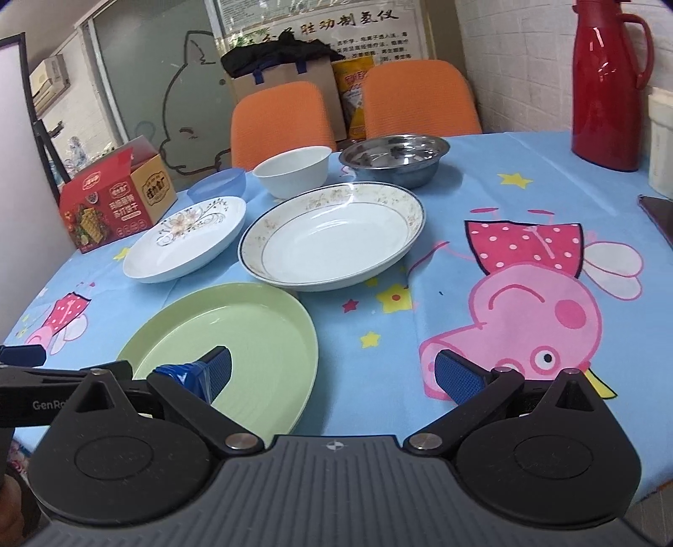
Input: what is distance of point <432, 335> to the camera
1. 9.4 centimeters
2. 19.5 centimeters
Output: 2
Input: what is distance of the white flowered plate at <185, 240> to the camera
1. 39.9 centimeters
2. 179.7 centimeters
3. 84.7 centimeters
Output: 1
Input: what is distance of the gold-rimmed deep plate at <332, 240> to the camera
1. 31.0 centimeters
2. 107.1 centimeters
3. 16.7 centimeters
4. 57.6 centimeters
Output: 1
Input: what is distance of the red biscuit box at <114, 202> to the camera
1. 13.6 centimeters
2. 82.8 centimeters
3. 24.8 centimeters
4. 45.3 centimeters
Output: 4
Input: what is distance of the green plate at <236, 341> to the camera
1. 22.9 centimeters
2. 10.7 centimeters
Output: 1
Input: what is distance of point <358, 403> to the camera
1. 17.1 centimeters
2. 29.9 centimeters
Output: 1
